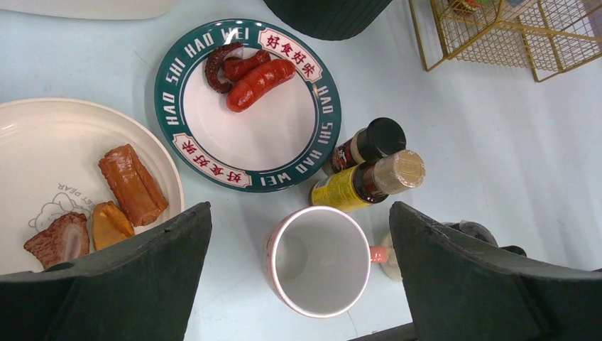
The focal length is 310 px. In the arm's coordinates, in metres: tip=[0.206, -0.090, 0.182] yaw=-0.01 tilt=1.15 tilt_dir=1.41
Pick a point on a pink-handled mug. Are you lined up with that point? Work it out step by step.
Pink-handled mug: pixel (320, 255)
Where the gripper would land if lowered vertically: (246, 231)
Gap right in the image ≈ 0.067 m
Gap up in the image ≈ -0.023 m
Image right, in the arm's axes = (cos(yaw), sin(yaw)) = (cos(-0.01), sin(-0.01)) = (1.000, -0.010)
Image up, in the arm's axes = (-sin(yaw), cos(yaw)) = (0.010, 1.000)
Move = gap right × image right + gap up × image up = 0.067 × (1.000, -0.010) + (-0.023) × (0.010, 1.000) = (0.067, -0.024) m
Target = tip + move = (0.206, -0.090) + (0.067, -0.024) = (0.273, -0.114) m
Distance to move = √(0.067² + (-0.024)²) = 0.071 m
Lined up (within 0.02 m)? 0.071 ≥ 0.02, so no
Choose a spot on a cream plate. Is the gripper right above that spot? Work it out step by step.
Cream plate: pixel (59, 133)
Where the gripper would land if lowered vertically: (246, 231)
Gap right in the image ≈ -0.173 m
Gap up in the image ≈ 0.083 m
Image right, in the arm's axes = (cos(yaw), sin(yaw)) = (cos(-0.01), sin(-0.01)) = (1.000, -0.010)
Image up, in the arm's axes = (-sin(yaw), cos(yaw)) = (0.010, 1.000)
Move = gap right × image right + gap up × image up = -0.173 × (1.000, -0.010) + 0.083 × (0.010, 1.000) = (-0.172, 0.085) m
Target = tip + move = (0.206, -0.090) + (-0.172, 0.085) = (0.034, -0.005) m
Distance to move = √((-0.172)² + 0.085²) = 0.192 m
Lined up (within 0.02 m)? 0.192 ≥ 0.02, so no
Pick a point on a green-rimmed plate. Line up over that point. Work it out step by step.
Green-rimmed plate: pixel (258, 148)
Where the gripper would land if lowered vertically: (246, 231)
Gap right in the image ≈ 0.008 m
Gap up in the image ≈ 0.089 m
Image right, in the arm's axes = (cos(yaw), sin(yaw)) = (cos(-0.01), sin(-0.01)) = (1.000, -0.010)
Image up, in the arm's axes = (-sin(yaw), cos(yaw)) = (0.010, 1.000)
Move = gap right × image right + gap up × image up = 0.008 × (1.000, -0.010) + 0.089 × (0.010, 1.000) = (0.009, 0.089) m
Target = tip + move = (0.206, -0.090) + (0.009, 0.089) = (0.215, -0.001) m
Distance to move = √(0.009² + 0.089²) = 0.089 m
Already lined up (within 0.02 m)? 0.089 ≥ 0.02, so no
